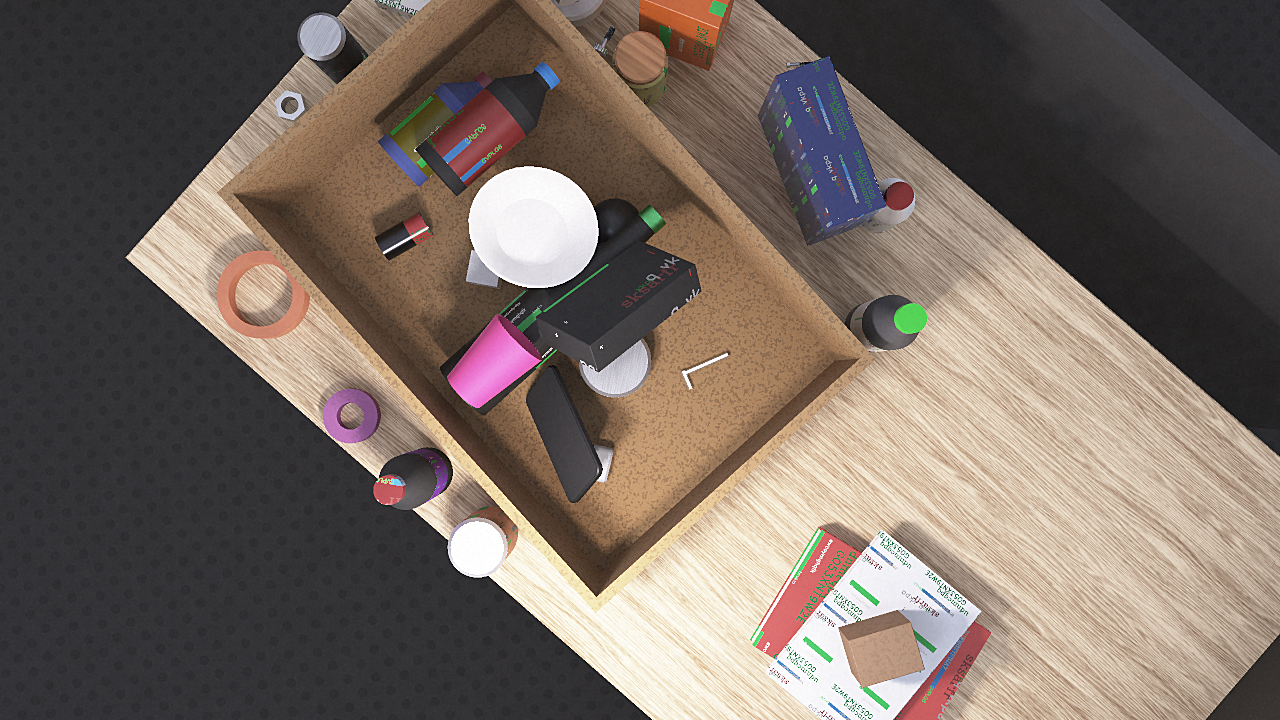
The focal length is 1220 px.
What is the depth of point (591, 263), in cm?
135.8
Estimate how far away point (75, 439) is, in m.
2.135
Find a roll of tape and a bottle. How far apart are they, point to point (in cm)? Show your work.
Roll of tape: at (232, 310), depth ≈ 143.6 cm
Bottle: at (487, 127), depth ≈ 134.1 cm
Difference across the image ≈ 37.0 cm
Depth difference = 143.6 - 134.1 = 9.5 cm
Distance = √(difference across the image² + depth difference²) = √(37.0² + 9.5²) = 38.2 cm
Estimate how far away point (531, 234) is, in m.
1.365
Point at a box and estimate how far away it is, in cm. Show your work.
Location: (619, 305)
Edges: (559, 350), (681, 258)
Apparent size = √((681 - 559)² + (350 - 258)²) = 153 px
Real size ≈ 16.8 cm
Distance from the camera = focal length × real size / apparent size = 1220 × 16.8 / 153 = 134.0 cm
